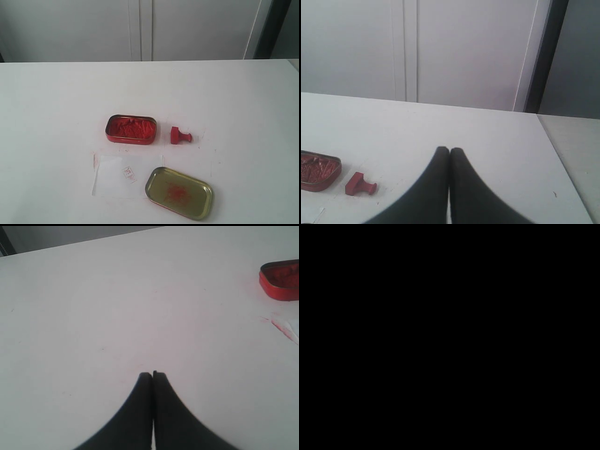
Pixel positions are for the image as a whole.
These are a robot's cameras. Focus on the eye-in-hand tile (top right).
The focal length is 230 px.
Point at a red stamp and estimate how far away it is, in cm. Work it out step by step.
Pixel: (360, 185)
Endpoints: (349, 180), (369, 194)
Apparent span = √((369 − 349)² + (194 − 180)²) = 24 px
Physical span ≈ 5.0 cm
Distance = focal length × physical span ÷ apparent span = 230 × 5.0 ÷ 24 = 47.9 cm
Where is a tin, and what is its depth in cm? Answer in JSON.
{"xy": [319, 171], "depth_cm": 49.2}
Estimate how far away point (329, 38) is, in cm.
105.0
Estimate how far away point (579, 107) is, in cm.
98.8
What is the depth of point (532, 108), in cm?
101.4
